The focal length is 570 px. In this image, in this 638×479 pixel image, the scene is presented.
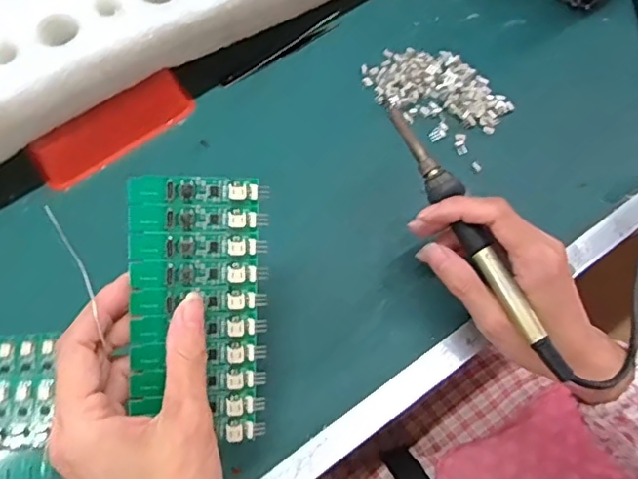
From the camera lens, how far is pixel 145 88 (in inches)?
17.12

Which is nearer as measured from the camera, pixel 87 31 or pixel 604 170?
pixel 87 31

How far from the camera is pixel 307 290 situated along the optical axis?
41.1 centimetres

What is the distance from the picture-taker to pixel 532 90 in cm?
45.9

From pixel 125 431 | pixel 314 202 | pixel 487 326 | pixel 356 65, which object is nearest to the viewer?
pixel 125 431

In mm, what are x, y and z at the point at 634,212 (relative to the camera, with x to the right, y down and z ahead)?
(235, -20, 419)

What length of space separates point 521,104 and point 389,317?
20.8cm

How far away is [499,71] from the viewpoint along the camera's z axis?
0.463 metres

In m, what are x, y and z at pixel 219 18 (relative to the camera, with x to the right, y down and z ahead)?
(-0.071, -0.157, 0.404)

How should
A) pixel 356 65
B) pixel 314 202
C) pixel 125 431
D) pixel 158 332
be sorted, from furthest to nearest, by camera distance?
pixel 356 65 → pixel 314 202 → pixel 158 332 → pixel 125 431

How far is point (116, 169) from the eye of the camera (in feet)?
1.478

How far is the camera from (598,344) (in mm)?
360

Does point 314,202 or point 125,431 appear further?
point 314,202

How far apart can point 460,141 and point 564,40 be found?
139mm

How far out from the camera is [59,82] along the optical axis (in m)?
0.364

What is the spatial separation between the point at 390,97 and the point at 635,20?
0.231m

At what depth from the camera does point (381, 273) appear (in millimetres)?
409

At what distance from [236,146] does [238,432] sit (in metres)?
0.231

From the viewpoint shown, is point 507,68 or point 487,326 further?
point 507,68

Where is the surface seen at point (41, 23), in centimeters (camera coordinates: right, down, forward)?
(-18.0, -14.0, 37.2)

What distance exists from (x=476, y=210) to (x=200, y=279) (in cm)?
16.2

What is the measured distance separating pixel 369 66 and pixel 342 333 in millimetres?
227

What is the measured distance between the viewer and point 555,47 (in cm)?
47.9
